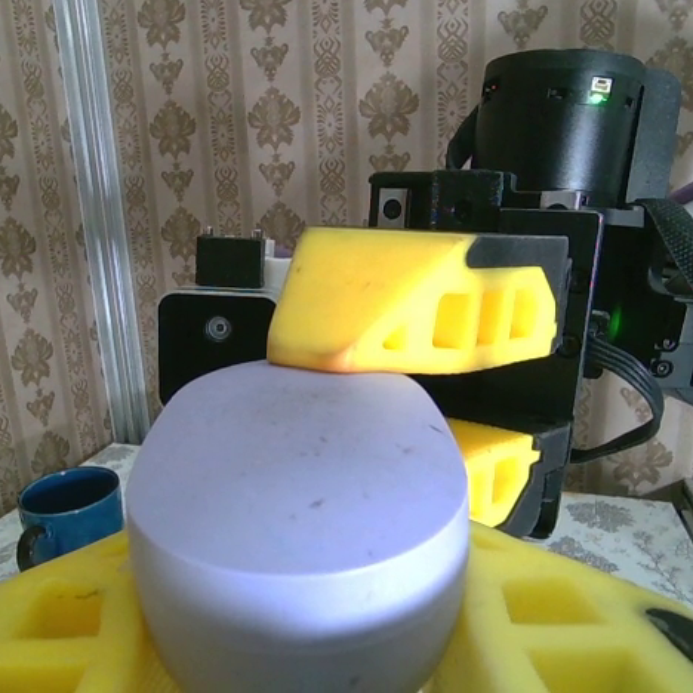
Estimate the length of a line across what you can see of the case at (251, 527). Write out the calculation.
Actual size ≈ 3.6 cm
Endpoints: (126, 527), (468, 527)
Size in the image = 468 − 126 = 342 px
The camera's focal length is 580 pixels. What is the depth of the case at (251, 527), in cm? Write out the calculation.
Depth = focal length × actual size / size in the image = 580 × 3.6 / 342 = 6.1 cm
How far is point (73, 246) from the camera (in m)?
0.777
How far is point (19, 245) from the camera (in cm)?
68.9
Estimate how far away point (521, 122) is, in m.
0.205
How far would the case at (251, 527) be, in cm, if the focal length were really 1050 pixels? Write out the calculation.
Depth = focal length × actual size / size in the image = 1050 × 3.6 / 342 = 11.1 cm
